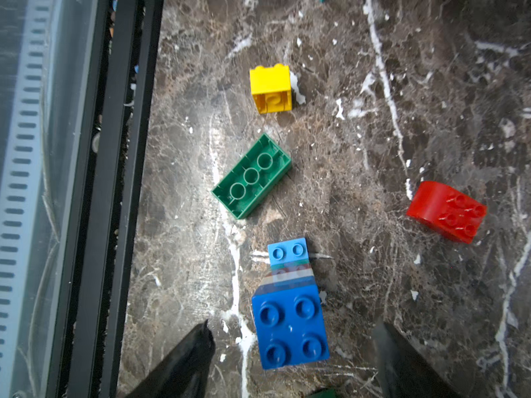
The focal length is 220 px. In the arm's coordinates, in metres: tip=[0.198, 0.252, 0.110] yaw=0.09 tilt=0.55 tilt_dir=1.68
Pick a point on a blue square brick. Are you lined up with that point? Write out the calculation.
Blue square brick: at (291, 330)
Where the gripper would land: (292, 324)
Gap right in the image ≈ 0.000 m
Gap up in the image ≈ -0.003 m
Image right, in the arm's axes = (cos(yaw), sin(yaw)) = (cos(0.09), sin(0.09)) = (0.996, 0.090)
Image up, in the arm's axes = (-sin(yaw), cos(yaw)) = (-0.090, 0.996)
Move = gap right * image right + gap up * image up = 0.000 * (0.996, 0.090) + (-0.003) * (-0.090, 0.996) = (0.000, -0.003) m
Goal = tip + move = (0.198, 0.252) + (0.000, -0.003) = (0.198, 0.249) m
Distance to move = sqrt(0.000^2 + (-0.003)^2) = 0.003 m
Lined up (within 0.02 m)? 0.003 < 0.02, so yes
